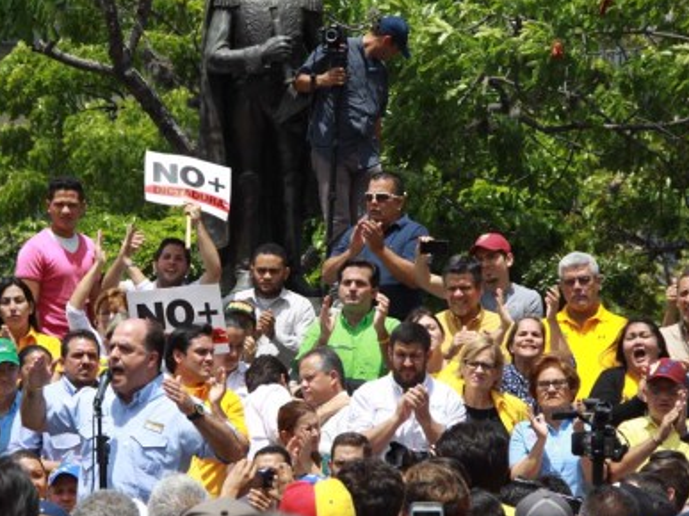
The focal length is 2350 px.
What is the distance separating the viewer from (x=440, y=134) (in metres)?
20.6

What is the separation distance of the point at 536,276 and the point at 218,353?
11.2 metres

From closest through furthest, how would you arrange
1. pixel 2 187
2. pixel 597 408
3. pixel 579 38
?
pixel 597 408 < pixel 579 38 < pixel 2 187

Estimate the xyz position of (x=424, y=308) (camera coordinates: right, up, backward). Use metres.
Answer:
(0.44, -0.28, -12.99)

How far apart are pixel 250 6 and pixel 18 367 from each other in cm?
429

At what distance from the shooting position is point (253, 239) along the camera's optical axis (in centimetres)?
1529

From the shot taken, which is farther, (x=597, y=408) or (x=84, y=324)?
(x=84, y=324)

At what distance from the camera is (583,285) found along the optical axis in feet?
42.7

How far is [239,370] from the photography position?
12.5m

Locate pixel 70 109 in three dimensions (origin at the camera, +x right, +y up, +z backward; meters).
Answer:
(-3.58, 1.94, -30.61)

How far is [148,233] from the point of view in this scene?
1089 inches

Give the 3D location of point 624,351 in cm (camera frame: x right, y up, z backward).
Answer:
(144, -48, -1214)

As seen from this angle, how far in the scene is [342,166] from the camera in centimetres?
1450

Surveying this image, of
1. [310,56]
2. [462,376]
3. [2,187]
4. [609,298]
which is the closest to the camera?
[462,376]

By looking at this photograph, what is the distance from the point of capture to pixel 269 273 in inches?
538

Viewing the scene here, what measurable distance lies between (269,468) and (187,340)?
1891mm

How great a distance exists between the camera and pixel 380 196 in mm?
13506

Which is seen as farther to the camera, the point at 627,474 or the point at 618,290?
the point at 618,290

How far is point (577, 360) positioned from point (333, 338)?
1344mm

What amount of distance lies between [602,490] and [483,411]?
11.9 ft

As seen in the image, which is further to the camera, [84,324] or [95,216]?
[95,216]

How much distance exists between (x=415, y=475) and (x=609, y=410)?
1.73 metres

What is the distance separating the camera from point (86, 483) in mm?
10179
